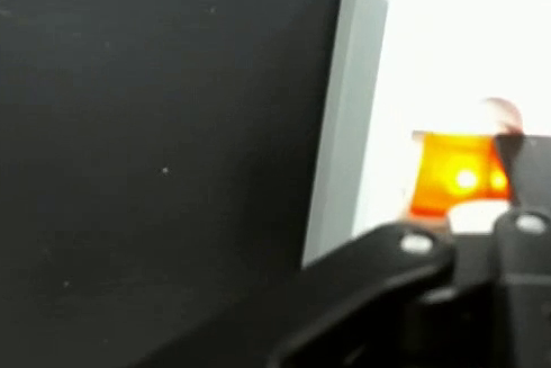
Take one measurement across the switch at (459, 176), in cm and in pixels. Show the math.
Physical span ≈ 1.5 cm
Edge pixels: (458, 205), (462, 134)
Span in pixels = sqrt((462 - 458)^2 + (205 - 134)^2) = 71 px
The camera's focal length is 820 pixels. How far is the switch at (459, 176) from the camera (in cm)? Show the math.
Depth = focal length * physical span / span in pixels = 820 * 1.5 / 71 = 17.3 cm
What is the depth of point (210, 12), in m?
0.18
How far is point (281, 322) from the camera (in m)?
0.10
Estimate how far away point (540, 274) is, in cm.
10.9
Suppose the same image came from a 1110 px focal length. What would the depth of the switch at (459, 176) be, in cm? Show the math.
Depth = focal length * physical span / span in pixels = 1110 * 1.5 / 71 = 23.5 cm
